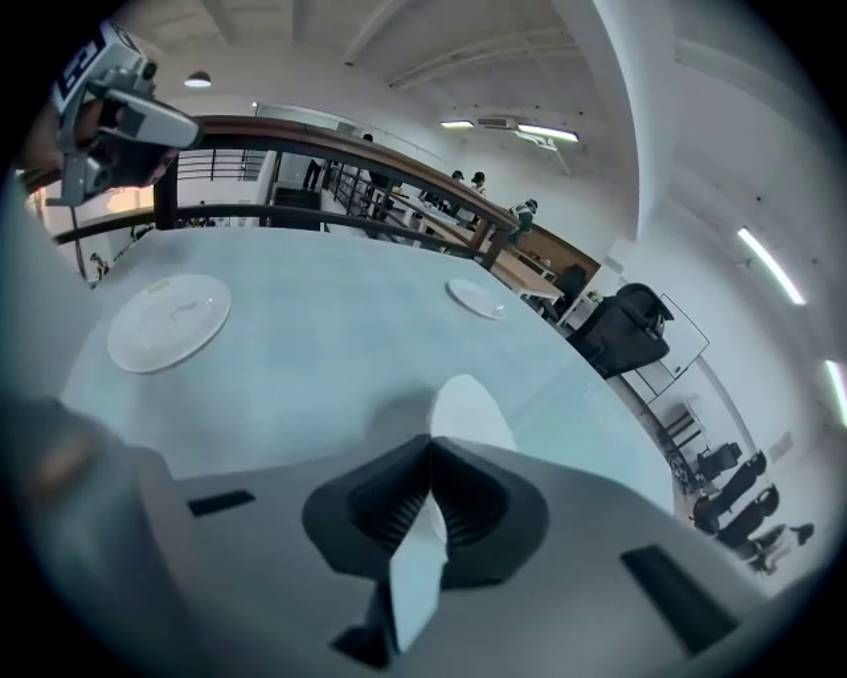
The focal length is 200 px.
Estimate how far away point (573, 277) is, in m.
3.499
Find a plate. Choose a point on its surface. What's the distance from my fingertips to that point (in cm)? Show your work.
Where the fingertips would meet: at (419, 430), depth ≈ 10.7 cm
Plate: at (474, 297), depth ≈ 47.7 cm
Forward = object depth - fingertip depth = 47.7 - 10.7 = 37.0 cm
Right of the fingertips ≈ 11.1 cm
Down from the fingertips ≈ -15.1 cm
Total distance = √(forward² + right² + down²) = √(37.0² + 11.1² + (-15.1)²) = 41.5 cm
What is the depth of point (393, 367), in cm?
22.2
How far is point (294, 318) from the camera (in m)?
0.208
